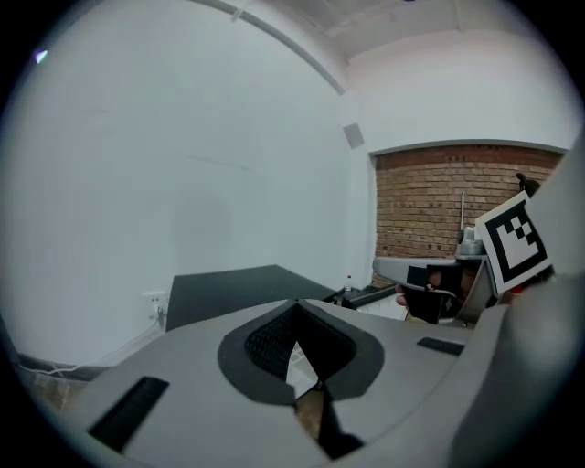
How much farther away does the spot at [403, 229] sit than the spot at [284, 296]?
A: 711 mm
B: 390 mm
A
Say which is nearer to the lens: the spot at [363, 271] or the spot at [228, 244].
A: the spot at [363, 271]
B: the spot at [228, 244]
B
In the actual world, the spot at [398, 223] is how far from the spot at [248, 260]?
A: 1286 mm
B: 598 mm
A
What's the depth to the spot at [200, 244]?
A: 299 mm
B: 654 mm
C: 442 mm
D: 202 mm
C
